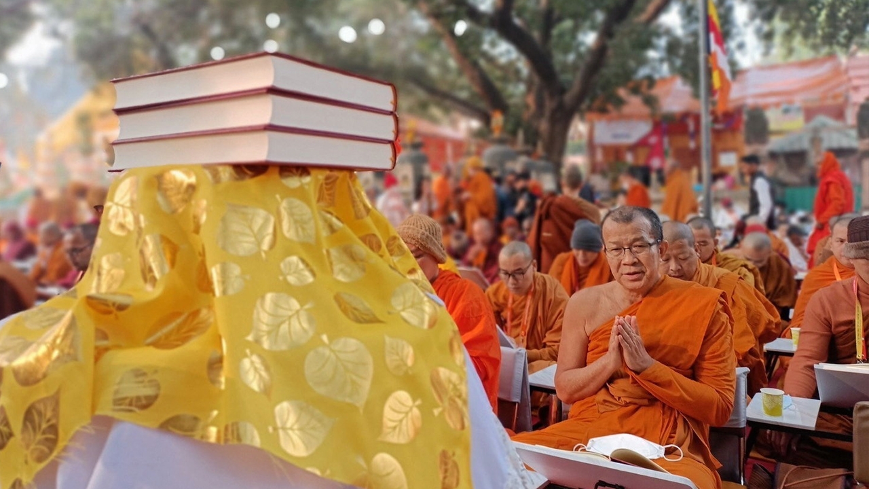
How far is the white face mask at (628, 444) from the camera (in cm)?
214.3
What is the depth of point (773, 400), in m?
2.58
